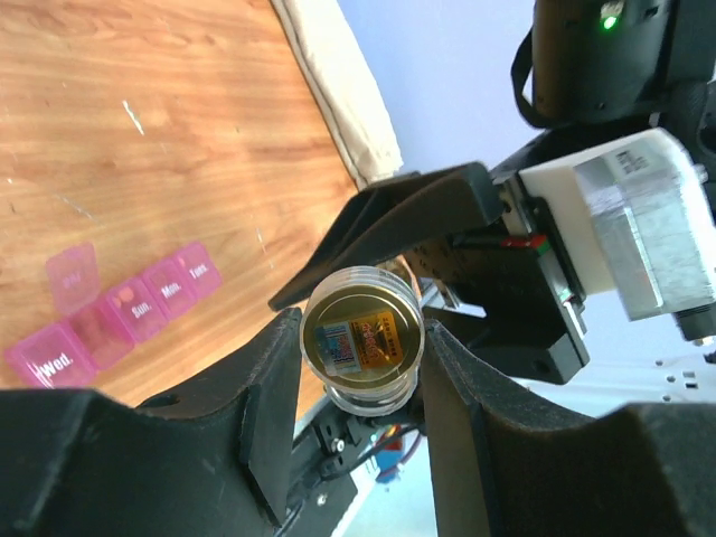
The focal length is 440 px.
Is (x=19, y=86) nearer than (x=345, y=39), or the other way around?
(x=19, y=86)

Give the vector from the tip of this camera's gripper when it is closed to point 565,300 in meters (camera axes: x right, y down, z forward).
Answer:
(0.082, -0.007, 0.026)

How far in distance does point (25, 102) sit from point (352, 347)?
28.2cm

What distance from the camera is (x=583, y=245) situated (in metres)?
0.163

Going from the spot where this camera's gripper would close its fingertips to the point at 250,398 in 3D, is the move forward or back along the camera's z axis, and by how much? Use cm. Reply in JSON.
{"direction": "back", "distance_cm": 6.9}

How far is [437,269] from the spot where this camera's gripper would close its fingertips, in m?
0.090

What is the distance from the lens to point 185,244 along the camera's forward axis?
35.0 cm

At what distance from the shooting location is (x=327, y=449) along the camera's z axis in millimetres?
436

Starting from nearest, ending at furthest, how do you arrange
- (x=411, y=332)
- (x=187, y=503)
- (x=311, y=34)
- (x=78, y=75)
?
(x=187, y=503) → (x=411, y=332) → (x=78, y=75) → (x=311, y=34)

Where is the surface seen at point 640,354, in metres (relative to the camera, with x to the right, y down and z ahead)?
(0.425, 0.126, 0.667)

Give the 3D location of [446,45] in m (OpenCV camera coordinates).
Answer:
(0.124, -0.343, 0.655)

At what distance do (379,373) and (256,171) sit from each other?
0.343 m

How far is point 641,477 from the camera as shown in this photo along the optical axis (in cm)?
3.6

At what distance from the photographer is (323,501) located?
0.420 meters

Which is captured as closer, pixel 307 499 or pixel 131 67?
pixel 131 67

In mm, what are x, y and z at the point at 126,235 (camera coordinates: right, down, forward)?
(-171, -27, 311)

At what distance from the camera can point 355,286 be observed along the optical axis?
0.131 metres

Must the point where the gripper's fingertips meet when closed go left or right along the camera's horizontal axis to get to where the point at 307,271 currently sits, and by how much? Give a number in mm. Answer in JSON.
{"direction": "left", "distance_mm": 28}

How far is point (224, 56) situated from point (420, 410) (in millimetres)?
398

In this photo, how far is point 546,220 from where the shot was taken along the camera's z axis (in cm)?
16.7

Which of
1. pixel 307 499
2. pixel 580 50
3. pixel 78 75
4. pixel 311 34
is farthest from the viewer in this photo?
pixel 311 34

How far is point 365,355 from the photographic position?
137 millimetres

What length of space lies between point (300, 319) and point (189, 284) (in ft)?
0.691

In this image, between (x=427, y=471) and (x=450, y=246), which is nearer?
(x=450, y=246)

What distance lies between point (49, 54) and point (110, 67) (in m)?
0.041

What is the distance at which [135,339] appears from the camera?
0.280m

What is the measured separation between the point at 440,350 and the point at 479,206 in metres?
0.064
